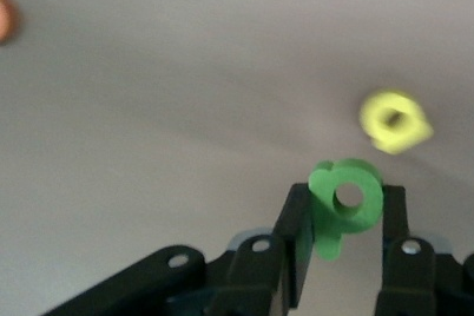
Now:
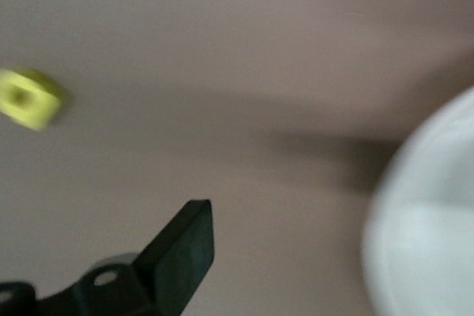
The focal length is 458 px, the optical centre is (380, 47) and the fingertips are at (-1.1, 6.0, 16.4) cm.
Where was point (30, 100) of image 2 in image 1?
[404, 123]
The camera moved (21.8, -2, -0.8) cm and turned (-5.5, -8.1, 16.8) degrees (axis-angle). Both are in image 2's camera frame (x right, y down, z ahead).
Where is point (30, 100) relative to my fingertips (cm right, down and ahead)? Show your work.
Same point in image 1: (404, 123)
Lens distortion: small
With the camera's turn undone = (404, 123) rotated by (5.5, 8.1, -16.8) degrees = (483, 60)
Shift in x = 483 − 30 = 453 px
Pixels from centre = 483 − 380 = 103 px
Depth = (focal length × move right − pixels from centre × move ahead) ÷ shift = (458 × 21.8 − 103 × (-0.8)) ÷ 453 = (9984.4 − (-82.4)) ÷ 453 = 10066.8 ÷ 453 = 22.2 cm
Right of the camera ≈ -17.2 cm
Down from the camera ≈ 2.6 cm
From the fingertips = (right, down, depth) − fingertips = (-17.2, 2.6, 22.2) − (-1.1, 6.0, 16.4) = (-16.1, -3.4, 5.8) cm
Between the fingers? no
